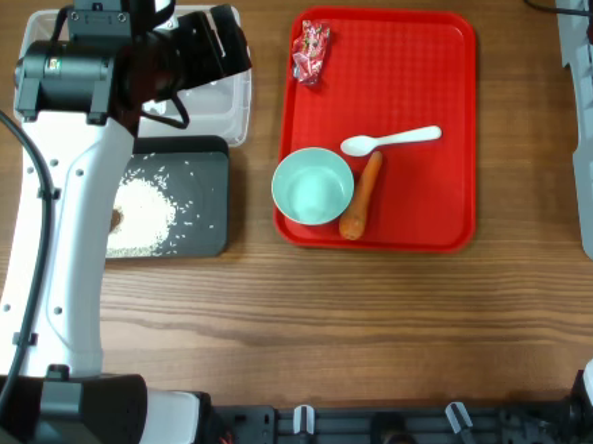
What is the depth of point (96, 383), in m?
0.397
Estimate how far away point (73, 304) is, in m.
0.403
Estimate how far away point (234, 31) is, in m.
0.612
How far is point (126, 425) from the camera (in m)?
0.447
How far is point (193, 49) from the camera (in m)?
0.602
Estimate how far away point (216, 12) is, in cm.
61.5
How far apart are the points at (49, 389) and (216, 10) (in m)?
0.389
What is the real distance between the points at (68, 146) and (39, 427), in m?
0.199
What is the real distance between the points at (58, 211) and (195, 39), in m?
0.253
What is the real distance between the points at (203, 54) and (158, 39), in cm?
5.8
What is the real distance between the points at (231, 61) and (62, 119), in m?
0.226
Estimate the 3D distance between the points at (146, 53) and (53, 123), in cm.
9.2
